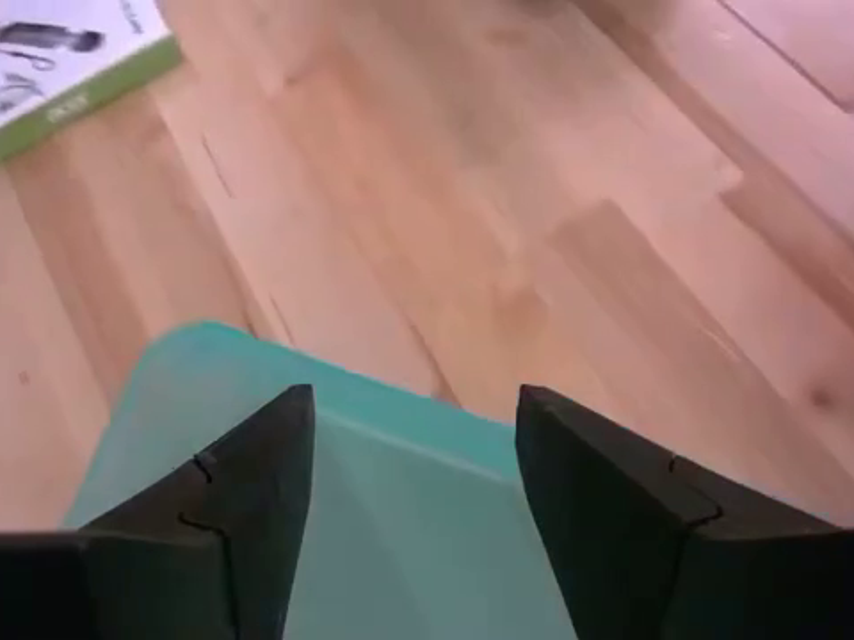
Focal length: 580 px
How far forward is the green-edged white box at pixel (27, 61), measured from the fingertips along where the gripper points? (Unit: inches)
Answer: 7.6
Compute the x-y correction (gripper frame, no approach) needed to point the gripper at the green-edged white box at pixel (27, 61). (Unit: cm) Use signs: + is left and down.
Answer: [16.9, -7.2]
